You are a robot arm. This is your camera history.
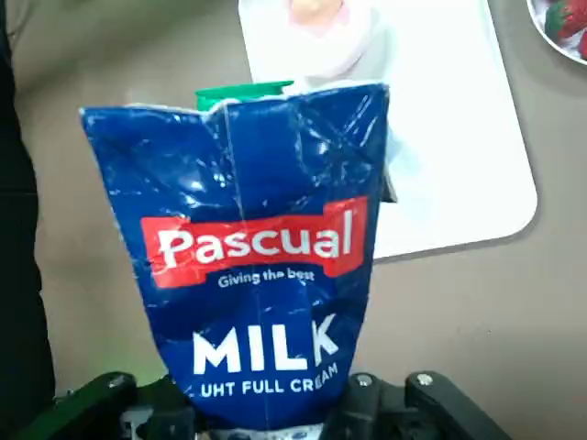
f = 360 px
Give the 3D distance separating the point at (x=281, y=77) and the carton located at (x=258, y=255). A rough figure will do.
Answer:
41cm.
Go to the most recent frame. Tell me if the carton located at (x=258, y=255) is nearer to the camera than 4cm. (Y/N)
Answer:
N.
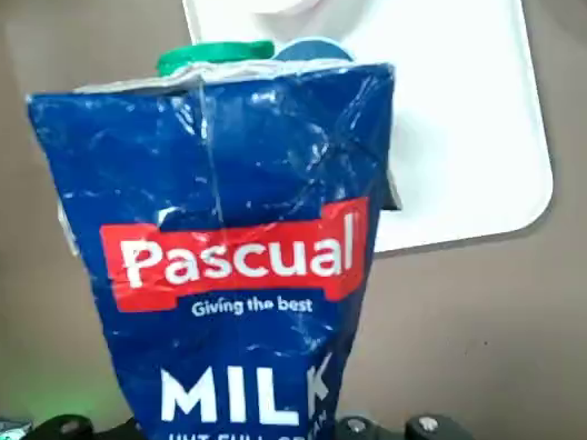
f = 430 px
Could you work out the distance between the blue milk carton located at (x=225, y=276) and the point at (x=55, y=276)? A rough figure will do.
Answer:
54cm.
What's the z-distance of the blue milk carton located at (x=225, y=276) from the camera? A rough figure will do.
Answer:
8cm.
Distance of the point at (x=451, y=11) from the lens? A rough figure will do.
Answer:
33cm.
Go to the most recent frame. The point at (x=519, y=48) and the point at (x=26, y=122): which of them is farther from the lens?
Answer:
The point at (x=26, y=122).
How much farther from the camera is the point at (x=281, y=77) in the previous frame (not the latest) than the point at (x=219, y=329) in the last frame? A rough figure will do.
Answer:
36cm.
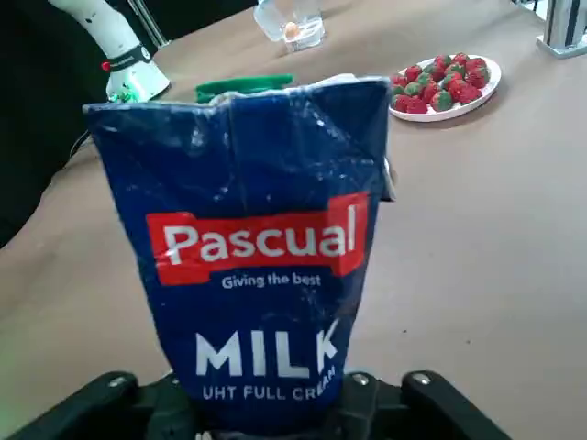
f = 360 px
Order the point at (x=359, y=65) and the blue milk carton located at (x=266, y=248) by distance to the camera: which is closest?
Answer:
The blue milk carton located at (x=266, y=248).
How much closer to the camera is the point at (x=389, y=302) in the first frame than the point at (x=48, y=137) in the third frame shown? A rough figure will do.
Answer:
58cm.
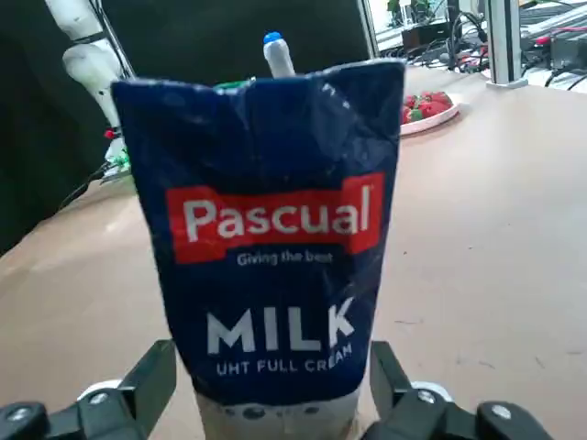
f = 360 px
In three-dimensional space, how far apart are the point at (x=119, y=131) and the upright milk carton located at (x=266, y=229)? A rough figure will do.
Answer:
124cm.
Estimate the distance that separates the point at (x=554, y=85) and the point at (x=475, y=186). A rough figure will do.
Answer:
37cm.
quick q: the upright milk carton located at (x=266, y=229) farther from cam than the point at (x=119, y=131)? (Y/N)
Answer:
N.
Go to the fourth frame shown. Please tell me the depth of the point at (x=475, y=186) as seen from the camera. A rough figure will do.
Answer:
40cm.
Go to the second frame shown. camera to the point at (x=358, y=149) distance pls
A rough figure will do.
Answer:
7cm.
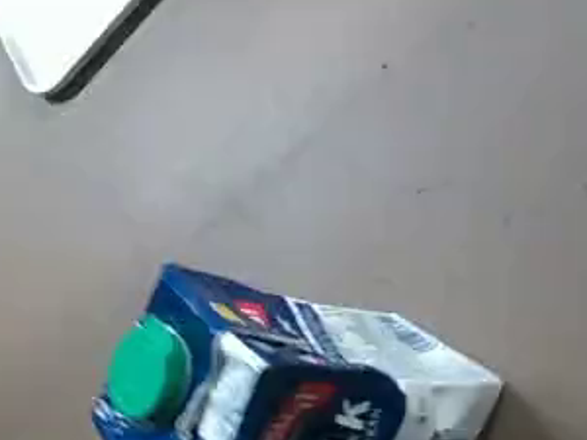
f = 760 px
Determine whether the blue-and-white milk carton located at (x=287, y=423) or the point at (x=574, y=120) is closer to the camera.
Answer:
The blue-and-white milk carton located at (x=287, y=423).
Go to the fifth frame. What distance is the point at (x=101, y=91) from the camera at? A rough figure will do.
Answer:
60cm.
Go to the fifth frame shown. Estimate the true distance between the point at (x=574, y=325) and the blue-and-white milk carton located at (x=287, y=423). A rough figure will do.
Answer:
19cm.
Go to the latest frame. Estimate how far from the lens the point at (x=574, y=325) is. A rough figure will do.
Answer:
38cm.
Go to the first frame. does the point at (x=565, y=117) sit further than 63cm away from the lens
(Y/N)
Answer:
N.
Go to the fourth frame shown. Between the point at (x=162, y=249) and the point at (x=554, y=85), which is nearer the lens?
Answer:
The point at (x=162, y=249).
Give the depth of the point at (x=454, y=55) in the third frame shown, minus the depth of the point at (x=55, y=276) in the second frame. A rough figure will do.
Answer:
14cm.
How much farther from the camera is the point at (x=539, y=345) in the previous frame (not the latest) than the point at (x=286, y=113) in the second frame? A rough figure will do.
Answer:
15cm.
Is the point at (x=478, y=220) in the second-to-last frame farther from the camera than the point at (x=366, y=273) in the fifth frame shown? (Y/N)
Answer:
N.
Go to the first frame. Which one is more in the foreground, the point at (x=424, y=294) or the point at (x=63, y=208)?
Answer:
The point at (x=424, y=294).
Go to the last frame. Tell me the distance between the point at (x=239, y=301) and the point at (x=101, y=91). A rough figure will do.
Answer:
37cm.
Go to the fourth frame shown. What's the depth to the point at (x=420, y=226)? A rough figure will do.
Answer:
36cm.
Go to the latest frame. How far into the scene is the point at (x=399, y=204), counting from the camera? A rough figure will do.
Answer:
44cm.
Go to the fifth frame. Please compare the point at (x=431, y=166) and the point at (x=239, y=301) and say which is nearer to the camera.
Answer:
The point at (x=239, y=301).
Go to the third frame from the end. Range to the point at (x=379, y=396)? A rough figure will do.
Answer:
10cm.
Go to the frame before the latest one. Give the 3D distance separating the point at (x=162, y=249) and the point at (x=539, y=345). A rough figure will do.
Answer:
23cm.
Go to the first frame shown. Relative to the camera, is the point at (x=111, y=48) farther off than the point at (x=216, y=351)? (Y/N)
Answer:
Y.
